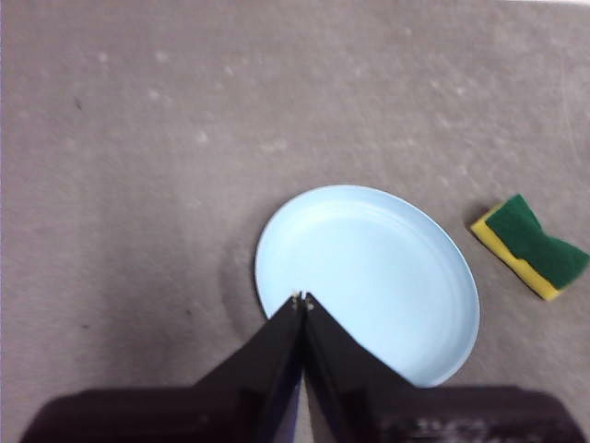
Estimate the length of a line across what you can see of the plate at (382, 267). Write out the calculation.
Actual size: about 20.1 cm
Edges: (266, 226), (478, 324)
Size in pixels = sqrt((478 - 266)^2 + (324 - 226)^2) = 234 px
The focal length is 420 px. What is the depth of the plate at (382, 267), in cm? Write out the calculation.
Distance from the camera = focal length * actual size / size in pixels = 420 * 20.1 / 234 = 36.1 cm
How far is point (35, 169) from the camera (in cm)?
37.9
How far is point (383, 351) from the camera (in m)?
0.349
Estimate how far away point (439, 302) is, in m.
0.384
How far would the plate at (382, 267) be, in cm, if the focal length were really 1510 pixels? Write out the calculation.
Distance from the camera = focal length * actual size / size in pixels = 1510 * 20.1 / 234 = 129.7 cm
